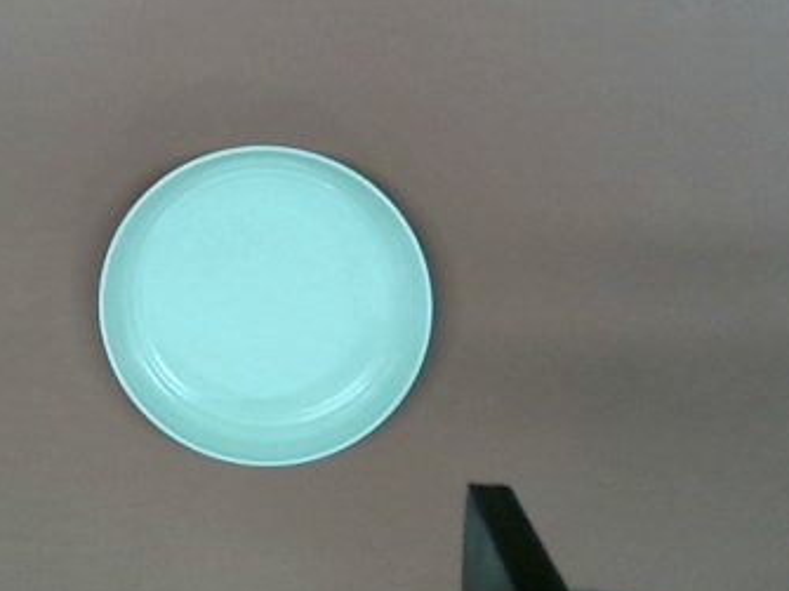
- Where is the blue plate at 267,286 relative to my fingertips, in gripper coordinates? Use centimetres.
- right: 1.6 cm, then down: 5.6 cm, then forward: 39.4 cm
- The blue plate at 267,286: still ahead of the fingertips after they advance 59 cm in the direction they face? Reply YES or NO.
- NO
